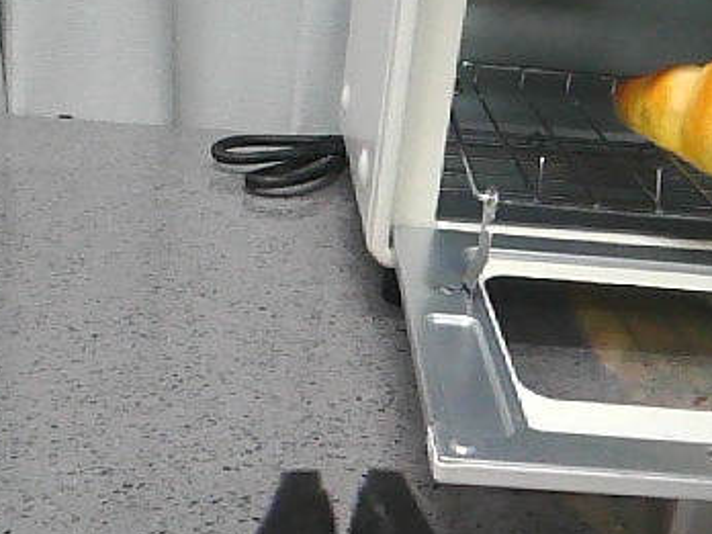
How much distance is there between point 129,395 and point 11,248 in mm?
141

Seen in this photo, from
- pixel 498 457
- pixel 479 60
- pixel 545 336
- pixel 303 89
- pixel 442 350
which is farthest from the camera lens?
pixel 303 89

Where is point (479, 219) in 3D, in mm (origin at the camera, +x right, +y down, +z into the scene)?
(53, -20, 426)

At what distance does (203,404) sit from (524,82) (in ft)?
1.131

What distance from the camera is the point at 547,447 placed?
28.7 centimetres

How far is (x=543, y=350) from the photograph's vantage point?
0.413 meters

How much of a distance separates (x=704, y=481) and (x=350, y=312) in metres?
0.184

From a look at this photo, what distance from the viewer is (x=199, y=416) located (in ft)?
1.135

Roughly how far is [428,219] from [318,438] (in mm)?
118

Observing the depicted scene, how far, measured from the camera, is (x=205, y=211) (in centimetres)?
52.3

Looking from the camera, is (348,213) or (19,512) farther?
(348,213)

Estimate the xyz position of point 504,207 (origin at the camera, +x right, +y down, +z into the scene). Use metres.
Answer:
(0.066, -0.026, 0.444)

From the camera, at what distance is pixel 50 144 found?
0.597m

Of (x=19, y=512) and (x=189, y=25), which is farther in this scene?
(x=189, y=25)

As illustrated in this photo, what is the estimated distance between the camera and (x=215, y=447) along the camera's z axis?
33.1 centimetres

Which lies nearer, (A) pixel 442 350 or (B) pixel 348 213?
(A) pixel 442 350

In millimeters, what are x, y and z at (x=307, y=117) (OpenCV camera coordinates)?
(-32, -100, 668)

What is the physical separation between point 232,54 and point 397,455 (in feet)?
1.274

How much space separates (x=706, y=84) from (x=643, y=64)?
0.214m

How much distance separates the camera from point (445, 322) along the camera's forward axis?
1.147ft

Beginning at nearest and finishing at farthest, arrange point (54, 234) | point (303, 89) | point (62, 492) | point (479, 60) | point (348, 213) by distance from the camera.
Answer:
1. point (62, 492)
2. point (54, 234)
3. point (348, 213)
4. point (479, 60)
5. point (303, 89)

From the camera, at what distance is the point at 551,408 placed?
30.6cm

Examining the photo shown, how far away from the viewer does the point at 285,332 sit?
40.8cm
